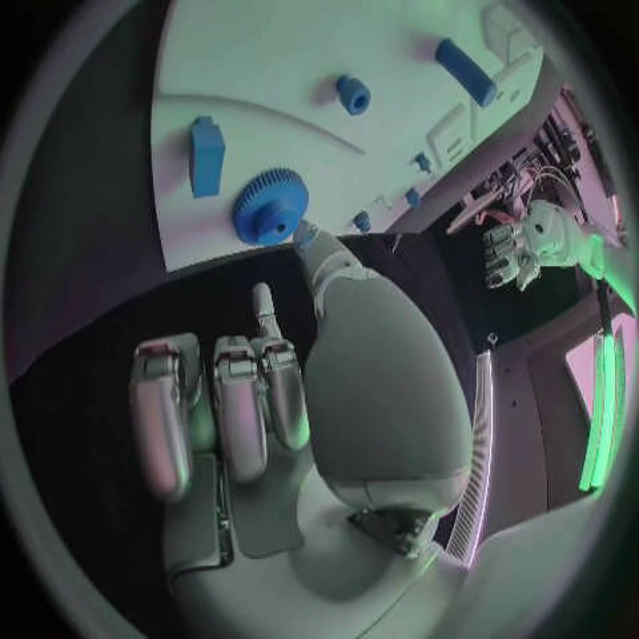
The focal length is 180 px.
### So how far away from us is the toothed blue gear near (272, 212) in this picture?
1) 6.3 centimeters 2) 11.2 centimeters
2

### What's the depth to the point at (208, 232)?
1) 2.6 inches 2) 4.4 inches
2

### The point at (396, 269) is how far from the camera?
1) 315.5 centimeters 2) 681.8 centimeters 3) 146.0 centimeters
3

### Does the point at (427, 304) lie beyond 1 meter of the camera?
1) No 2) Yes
2

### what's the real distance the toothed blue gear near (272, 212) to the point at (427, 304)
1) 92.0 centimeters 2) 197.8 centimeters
2

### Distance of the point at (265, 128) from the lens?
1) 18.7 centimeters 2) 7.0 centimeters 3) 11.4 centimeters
2

